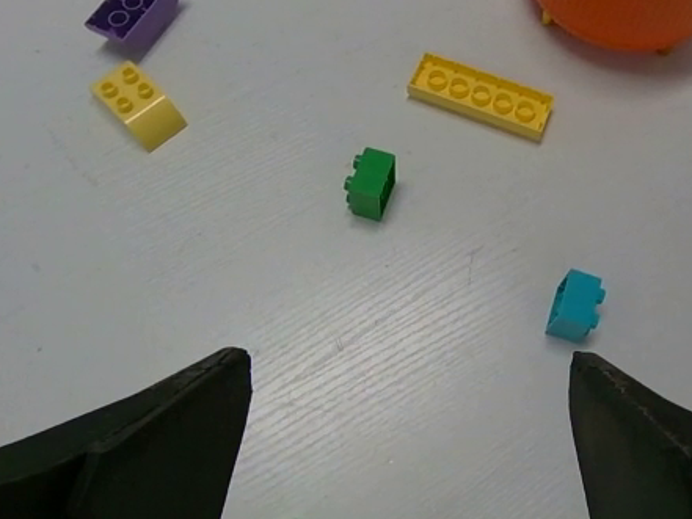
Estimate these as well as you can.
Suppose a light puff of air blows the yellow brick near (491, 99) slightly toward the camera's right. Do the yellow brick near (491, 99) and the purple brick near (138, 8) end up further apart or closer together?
further apart

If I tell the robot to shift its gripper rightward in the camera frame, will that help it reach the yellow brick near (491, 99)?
yes

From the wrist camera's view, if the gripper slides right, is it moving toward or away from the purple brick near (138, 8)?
away from

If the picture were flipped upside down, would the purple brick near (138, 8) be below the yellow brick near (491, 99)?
yes

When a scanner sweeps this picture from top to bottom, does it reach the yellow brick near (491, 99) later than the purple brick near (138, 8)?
yes

